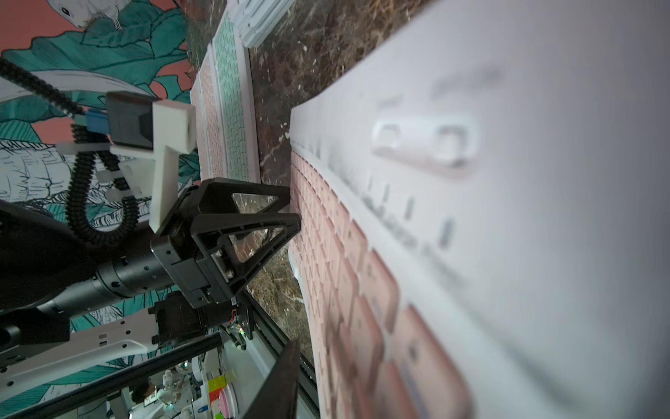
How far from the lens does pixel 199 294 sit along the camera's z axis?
178 mm

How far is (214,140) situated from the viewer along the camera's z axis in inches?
19.15

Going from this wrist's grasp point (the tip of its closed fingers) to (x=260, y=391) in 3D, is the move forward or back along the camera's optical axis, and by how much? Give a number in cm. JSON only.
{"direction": "back", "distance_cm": 2.9}

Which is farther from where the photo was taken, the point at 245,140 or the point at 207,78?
the point at 207,78

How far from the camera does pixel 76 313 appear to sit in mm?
177

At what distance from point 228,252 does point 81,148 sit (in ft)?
0.383

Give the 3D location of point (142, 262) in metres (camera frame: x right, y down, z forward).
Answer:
(-0.142, 0.033, 0.176)

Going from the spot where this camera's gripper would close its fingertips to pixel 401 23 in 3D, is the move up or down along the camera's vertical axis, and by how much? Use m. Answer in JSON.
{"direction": "up", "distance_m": 0.149}

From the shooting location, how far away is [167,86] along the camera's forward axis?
0.646 meters

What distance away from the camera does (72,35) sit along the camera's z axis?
21.08 inches

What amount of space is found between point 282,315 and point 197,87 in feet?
1.705

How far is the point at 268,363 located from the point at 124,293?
0.284 metres

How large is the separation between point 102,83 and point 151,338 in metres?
0.581

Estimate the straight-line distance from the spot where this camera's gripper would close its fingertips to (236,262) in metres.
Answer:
0.113

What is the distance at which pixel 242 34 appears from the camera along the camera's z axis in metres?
0.263

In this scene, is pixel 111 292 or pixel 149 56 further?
pixel 149 56

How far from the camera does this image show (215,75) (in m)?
0.412

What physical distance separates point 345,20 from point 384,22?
0.038 m

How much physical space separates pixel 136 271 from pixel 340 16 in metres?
0.230

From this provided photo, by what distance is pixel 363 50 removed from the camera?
154 millimetres

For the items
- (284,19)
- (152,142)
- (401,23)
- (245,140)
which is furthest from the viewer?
(245,140)

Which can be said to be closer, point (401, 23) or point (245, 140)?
point (401, 23)

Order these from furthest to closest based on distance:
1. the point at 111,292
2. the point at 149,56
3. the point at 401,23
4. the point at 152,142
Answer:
the point at 149,56 > the point at 111,292 > the point at 152,142 > the point at 401,23

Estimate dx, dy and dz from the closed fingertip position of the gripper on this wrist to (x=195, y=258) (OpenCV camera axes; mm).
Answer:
(-97, -22, 71)

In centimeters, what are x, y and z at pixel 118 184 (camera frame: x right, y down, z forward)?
(-15.7, -2.1, 17.3)

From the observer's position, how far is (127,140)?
0.156 metres

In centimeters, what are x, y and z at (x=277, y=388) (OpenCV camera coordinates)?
(-1.5, 4.6, 6.7)
